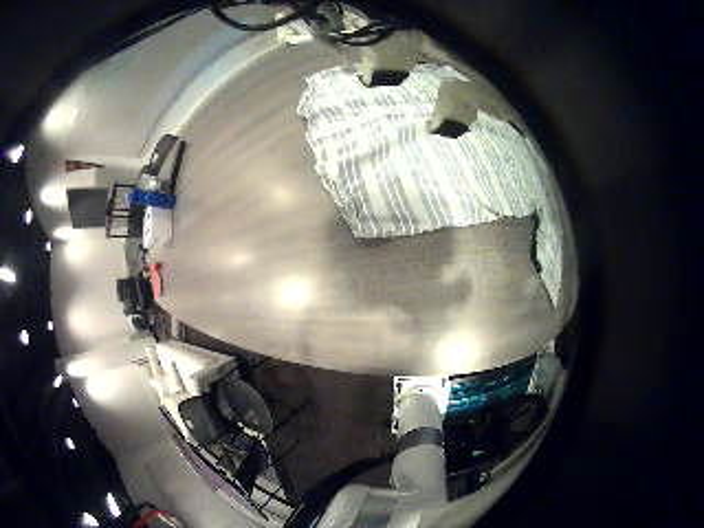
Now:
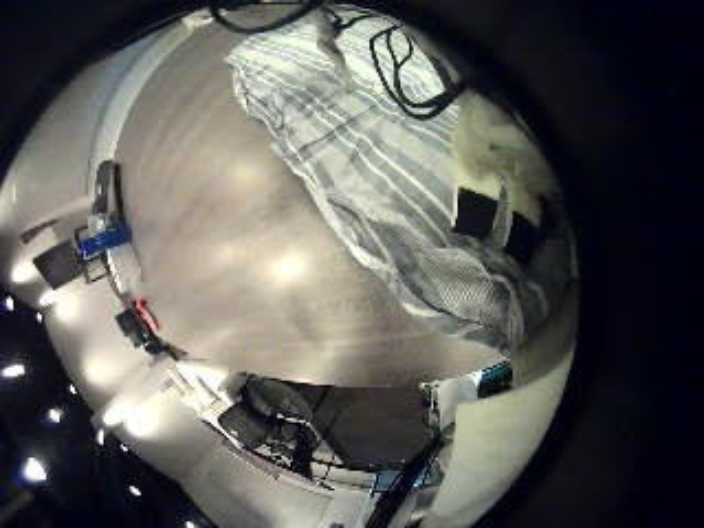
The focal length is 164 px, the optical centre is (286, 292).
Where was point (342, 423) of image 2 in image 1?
[297, 456]
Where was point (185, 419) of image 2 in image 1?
[146, 402]
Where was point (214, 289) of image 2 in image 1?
[233, 259]
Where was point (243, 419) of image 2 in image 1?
[202, 413]
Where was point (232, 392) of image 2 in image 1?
[201, 383]
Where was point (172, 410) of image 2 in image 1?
[136, 388]
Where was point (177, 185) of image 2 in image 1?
[235, 177]
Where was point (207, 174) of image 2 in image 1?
[261, 177]
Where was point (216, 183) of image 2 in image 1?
[265, 184]
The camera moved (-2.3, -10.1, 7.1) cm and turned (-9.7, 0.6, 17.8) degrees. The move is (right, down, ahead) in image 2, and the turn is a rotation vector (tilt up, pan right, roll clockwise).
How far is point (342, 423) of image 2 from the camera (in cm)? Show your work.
In image 1: (297, 456)
Lens distortion: too large to triangulate
Depth: about 168.1 cm
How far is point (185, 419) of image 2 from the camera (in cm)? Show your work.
In image 1: (146, 402)
Lens distortion: too large to triangulate
Depth: about 298.0 cm
